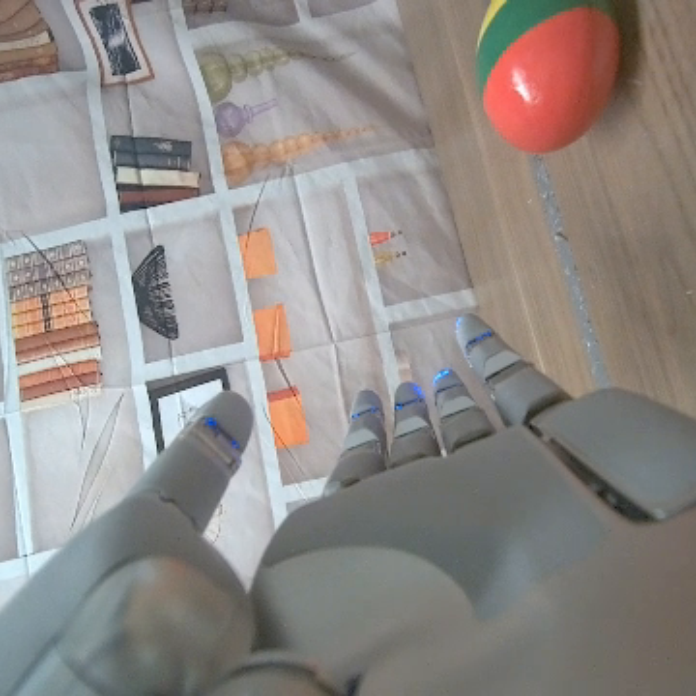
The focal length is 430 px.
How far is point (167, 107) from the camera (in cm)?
56.1
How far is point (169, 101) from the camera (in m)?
0.562
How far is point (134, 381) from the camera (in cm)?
51.2
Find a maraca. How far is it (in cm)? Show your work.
Position in the image: (550, 39)
Endpoints: (478, 76), (615, 76)
Apparent size = 615 - 478 = 137 px
Real size ≈ 5.2 cm
Distance = focal length × real size / apparent size = 430 × 5.2 / 137 = 16.3 cm
